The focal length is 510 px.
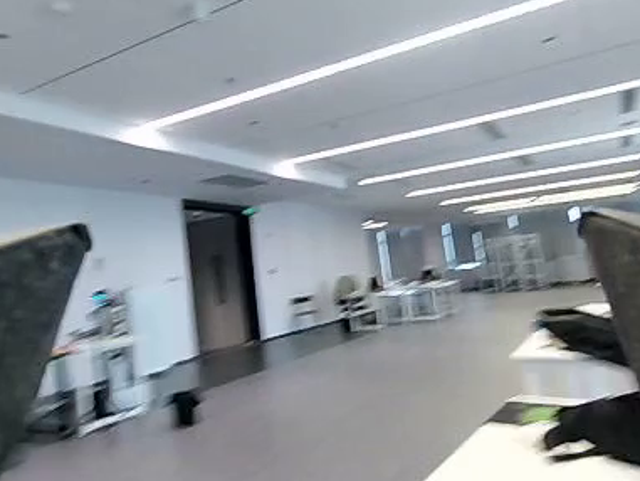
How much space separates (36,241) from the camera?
0.244 feet

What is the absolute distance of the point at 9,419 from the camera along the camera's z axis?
0.070 meters

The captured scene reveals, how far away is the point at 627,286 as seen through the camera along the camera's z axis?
0.082m

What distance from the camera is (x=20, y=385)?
0.072 meters
